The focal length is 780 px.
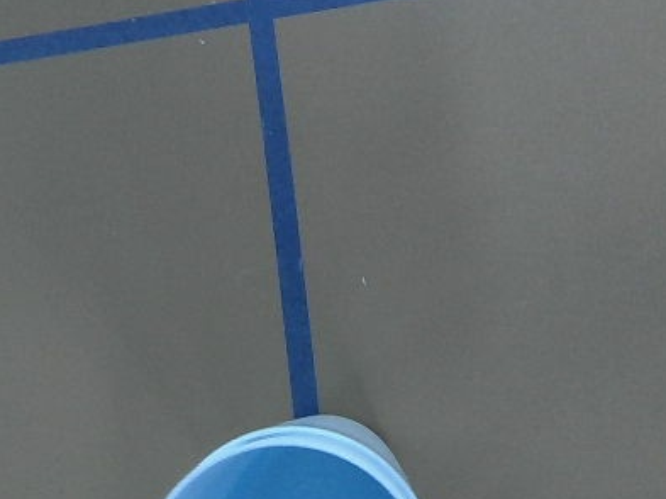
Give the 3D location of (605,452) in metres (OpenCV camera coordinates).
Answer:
(0.099, 0.073, 0.288)

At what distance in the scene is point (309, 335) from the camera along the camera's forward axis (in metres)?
0.301

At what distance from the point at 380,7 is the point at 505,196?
88 millimetres

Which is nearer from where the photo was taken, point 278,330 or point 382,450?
point 382,450

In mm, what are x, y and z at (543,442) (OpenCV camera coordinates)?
(77, 70, 290)

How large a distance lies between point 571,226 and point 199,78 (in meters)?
0.155

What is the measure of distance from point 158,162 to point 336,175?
0.071 metres

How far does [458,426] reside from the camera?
29.4 centimetres

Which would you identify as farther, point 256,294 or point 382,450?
point 256,294

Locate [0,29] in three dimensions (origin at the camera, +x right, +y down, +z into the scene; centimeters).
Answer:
(-13.7, -9.0, 31.7)

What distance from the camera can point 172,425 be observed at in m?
0.306

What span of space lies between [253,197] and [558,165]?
0.117m

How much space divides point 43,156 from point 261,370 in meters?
0.123

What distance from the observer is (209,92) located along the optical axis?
0.307 m

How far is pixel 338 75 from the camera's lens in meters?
0.302

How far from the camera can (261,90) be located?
30.5cm

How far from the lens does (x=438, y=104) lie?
11.69 inches

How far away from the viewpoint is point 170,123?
0.309 m

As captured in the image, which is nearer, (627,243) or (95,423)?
(627,243)

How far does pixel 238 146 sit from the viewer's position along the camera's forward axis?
1.002 ft
